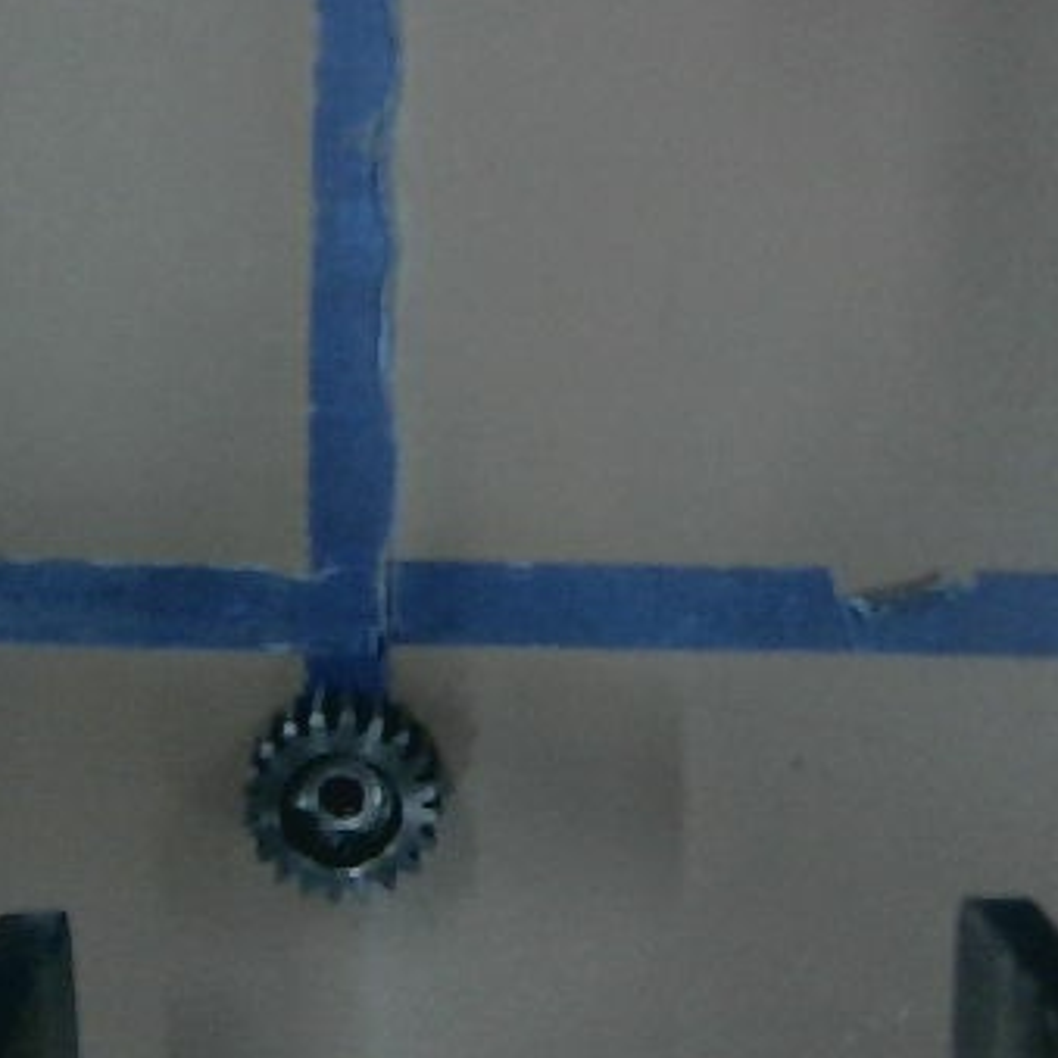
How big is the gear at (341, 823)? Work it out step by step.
Actual size ≈ 2.3 cm
Edge pixels: (334, 900), (354, 698)
Size in pixels = √((354 − 334)² + (900 − 698)²) = 203 px
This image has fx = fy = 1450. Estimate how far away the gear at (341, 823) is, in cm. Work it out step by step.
Depth = focal length × actual size / size in pixels = 1450 × 2.3 / 203 = 16.4 cm
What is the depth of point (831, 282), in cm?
16.1
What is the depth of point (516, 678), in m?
0.167
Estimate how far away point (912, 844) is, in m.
0.169
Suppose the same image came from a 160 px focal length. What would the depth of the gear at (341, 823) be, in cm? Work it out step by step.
Depth = focal length × actual size / size in pixels = 160 × 2.3 / 203 = 1.8 cm
